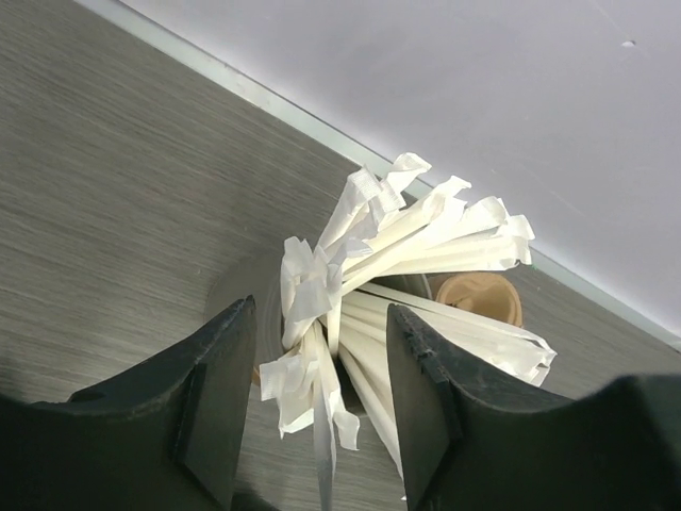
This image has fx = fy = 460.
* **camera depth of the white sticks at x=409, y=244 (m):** 0.223
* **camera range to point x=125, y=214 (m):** 0.344
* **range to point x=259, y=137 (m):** 0.409
